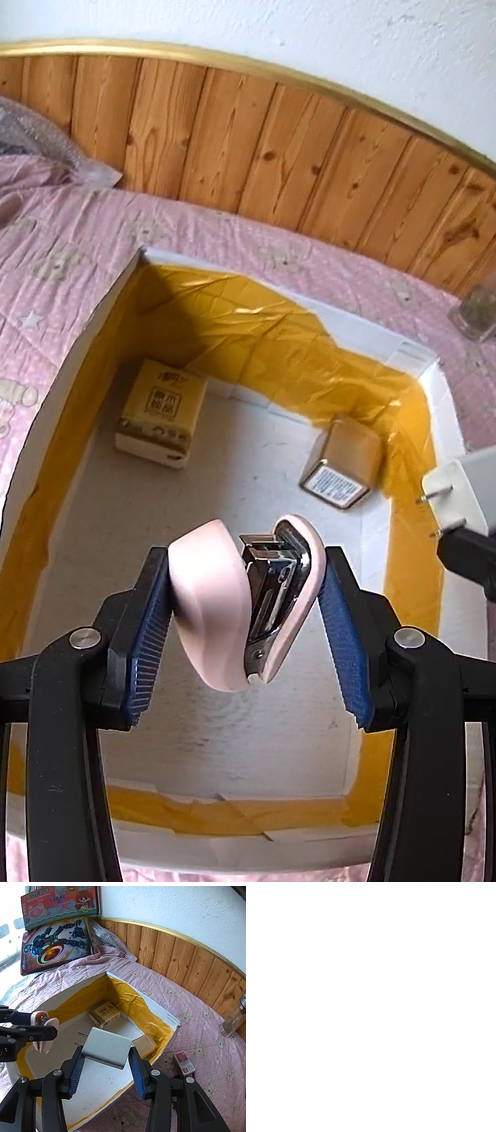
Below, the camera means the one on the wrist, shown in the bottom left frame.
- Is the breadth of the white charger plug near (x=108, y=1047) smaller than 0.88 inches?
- No.
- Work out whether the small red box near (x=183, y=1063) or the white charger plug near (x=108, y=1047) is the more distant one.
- The small red box.
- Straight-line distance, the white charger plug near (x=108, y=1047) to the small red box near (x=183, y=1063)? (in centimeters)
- 24.6 centimeters.
